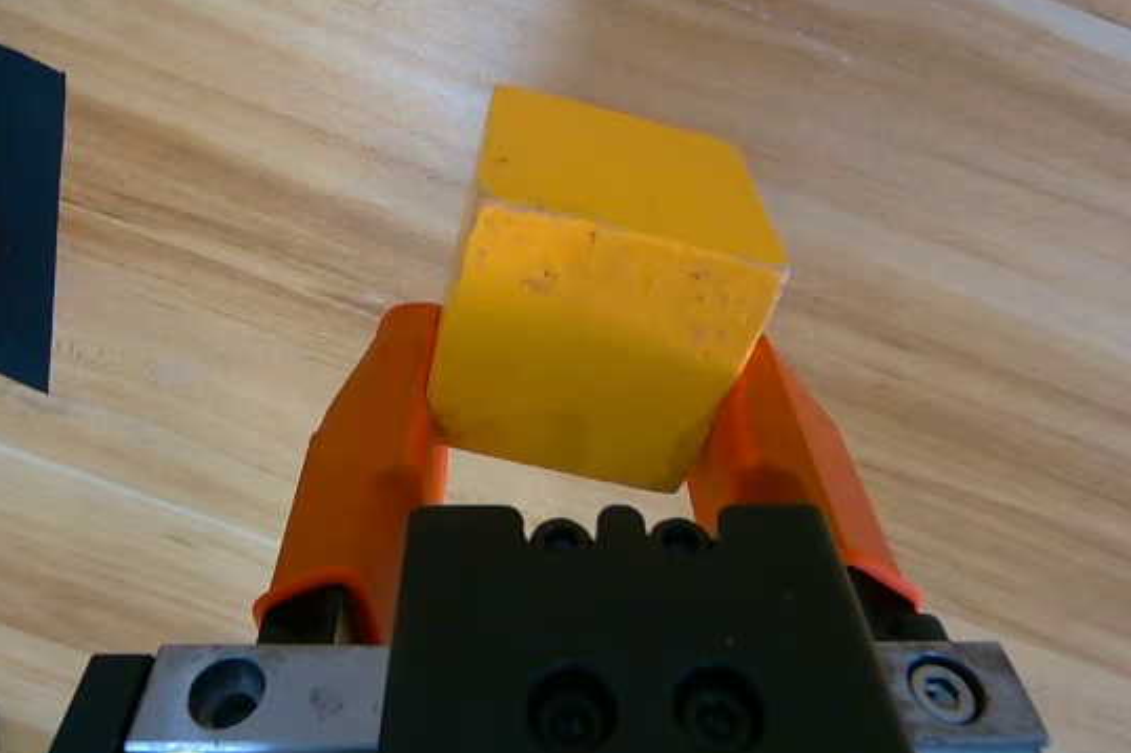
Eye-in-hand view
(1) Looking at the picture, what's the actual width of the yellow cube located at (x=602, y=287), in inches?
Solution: 1.6
